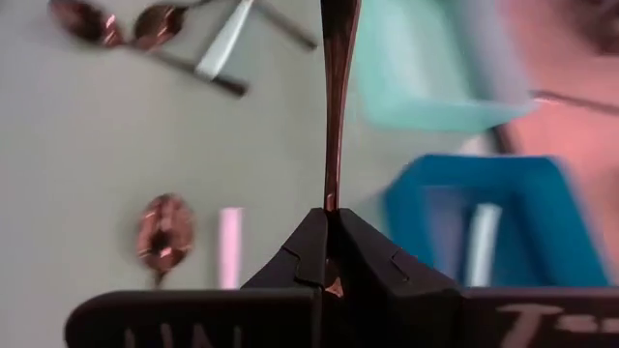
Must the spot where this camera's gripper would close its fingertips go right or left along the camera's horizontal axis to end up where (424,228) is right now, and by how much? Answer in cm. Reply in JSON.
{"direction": "right", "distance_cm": 7.9}

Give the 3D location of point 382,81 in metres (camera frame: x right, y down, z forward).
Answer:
(0.075, -0.096, 0.317)

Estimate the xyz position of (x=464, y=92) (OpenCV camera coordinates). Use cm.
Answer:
(20.4, -11.1, 40.8)

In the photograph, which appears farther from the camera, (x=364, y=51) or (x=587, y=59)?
(x=587, y=59)

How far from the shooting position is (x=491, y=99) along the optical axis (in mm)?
397

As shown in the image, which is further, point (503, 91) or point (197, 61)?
point (503, 91)

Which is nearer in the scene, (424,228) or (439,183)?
(424,228)

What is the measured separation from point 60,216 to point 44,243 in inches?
0.77

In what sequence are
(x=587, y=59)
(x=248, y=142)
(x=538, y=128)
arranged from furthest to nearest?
(x=587, y=59), (x=538, y=128), (x=248, y=142)

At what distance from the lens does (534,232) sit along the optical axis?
0.338 metres

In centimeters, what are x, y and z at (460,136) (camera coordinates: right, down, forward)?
(18.1, -4.8, 37.3)

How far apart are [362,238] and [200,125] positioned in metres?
0.231

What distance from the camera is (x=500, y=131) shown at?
39.1cm

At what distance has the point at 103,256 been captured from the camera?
218 mm

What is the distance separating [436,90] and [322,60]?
0.150 m

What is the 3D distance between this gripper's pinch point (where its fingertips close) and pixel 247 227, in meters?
0.160

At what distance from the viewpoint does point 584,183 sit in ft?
5.938

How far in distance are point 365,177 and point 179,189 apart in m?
0.169

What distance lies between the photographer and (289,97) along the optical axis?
12.53 inches

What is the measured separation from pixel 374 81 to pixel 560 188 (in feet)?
0.712

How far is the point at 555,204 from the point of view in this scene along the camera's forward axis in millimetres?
320

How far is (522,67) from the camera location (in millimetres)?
372

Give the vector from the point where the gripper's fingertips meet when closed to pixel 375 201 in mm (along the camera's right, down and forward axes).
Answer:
(55, 5, 194)

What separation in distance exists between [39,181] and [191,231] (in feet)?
0.366

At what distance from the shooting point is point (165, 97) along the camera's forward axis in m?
0.276

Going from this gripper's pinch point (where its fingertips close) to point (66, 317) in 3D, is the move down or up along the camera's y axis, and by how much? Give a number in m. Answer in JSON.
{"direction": "down", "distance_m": 0.071}

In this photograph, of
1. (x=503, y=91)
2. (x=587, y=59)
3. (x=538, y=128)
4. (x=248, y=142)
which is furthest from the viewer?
(x=587, y=59)
